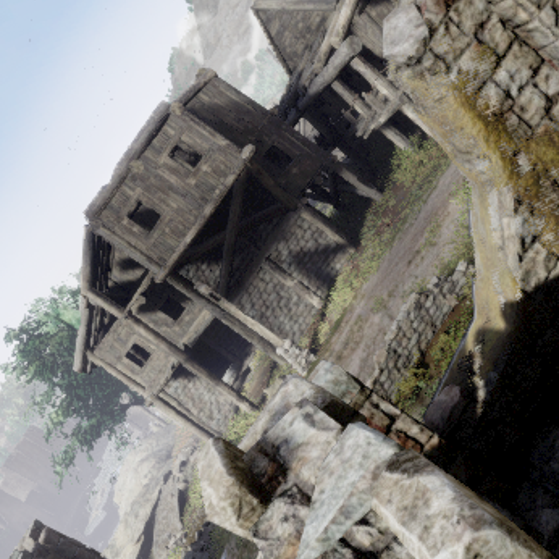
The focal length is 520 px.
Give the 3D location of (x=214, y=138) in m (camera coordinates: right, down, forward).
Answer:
(-2.17, -4.54, 16.66)

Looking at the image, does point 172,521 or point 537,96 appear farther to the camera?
point 172,521

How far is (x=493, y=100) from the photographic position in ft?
19.9

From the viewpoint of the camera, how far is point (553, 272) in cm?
643

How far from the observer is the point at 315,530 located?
200 cm

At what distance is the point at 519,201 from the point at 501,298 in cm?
121

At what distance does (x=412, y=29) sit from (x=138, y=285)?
1926 cm

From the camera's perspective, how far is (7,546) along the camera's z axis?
7145 cm

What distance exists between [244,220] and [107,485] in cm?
5953

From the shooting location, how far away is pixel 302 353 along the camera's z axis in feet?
57.3

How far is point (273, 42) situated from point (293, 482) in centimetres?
2564

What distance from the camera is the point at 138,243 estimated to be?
53.9 ft

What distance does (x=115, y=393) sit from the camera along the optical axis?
103ft

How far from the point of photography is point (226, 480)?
220 centimetres

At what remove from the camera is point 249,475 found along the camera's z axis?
2.38 metres

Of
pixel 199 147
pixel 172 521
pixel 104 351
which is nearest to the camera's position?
pixel 199 147

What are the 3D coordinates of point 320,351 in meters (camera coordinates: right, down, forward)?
(1.31, 2.40, 17.26)

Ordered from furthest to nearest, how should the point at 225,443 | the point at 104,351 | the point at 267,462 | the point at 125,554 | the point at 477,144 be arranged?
the point at 125,554 → the point at 104,351 → the point at 477,144 → the point at 225,443 → the point at 267,462

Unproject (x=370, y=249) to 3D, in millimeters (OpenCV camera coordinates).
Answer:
(3083, -1016, 18129)

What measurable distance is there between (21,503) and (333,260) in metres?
78.2

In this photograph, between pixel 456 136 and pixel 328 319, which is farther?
pixel 328 319

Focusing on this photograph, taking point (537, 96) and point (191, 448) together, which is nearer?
point (537, 96)

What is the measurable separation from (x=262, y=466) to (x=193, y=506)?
76.7 ft
